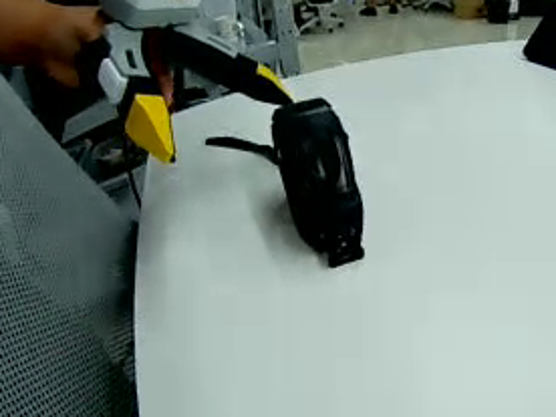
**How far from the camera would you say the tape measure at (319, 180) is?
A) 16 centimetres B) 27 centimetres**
B

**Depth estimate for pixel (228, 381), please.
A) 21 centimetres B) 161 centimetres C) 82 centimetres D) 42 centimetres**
A

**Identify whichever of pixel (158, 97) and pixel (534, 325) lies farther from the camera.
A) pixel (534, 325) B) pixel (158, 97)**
B

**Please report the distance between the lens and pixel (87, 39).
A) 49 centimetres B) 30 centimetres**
B

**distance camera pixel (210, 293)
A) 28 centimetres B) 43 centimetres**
A

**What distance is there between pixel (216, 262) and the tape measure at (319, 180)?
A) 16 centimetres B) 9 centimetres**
B

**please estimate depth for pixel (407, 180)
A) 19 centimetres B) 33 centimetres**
B

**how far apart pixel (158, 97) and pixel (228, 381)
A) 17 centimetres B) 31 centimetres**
A

